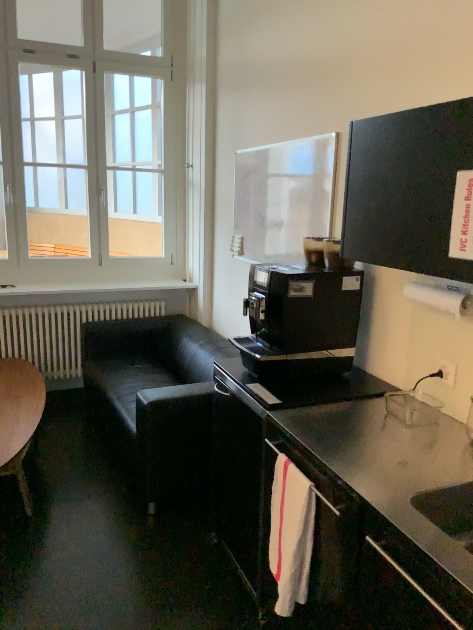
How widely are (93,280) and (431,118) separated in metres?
3.40

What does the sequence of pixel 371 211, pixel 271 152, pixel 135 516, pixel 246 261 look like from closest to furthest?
pixel 371 211, pixel 135 516, pixel 271 152, pixel 246 261

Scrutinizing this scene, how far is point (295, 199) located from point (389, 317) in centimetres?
91

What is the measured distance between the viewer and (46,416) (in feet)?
12.3

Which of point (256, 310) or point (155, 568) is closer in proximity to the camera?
point (256, 310)

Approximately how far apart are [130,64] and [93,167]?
90 cm

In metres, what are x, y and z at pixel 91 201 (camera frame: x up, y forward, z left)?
(0.86, 4.20, 1.17)

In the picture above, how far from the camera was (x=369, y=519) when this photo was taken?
1288 millimetres

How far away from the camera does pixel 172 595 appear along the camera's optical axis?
215 centimetres

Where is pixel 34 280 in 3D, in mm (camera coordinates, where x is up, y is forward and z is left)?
(222, 4180, 1619)

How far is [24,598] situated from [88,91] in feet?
11.5

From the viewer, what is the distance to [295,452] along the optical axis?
157cm

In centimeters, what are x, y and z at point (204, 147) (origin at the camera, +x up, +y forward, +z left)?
(122, 394, 24)

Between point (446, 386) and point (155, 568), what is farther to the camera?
point (155, 568)

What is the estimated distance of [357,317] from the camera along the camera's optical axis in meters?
2.20

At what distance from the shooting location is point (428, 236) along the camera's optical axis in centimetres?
140

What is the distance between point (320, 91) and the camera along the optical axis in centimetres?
247

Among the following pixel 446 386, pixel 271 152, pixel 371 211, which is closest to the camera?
pixel 371 211

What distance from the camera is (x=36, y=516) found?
2619 millimetres

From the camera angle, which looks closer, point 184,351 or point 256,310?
point 256,310

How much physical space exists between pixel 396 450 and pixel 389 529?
14.2 inches

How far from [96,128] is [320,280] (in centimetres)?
282

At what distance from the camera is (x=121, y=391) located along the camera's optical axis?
3.26 m
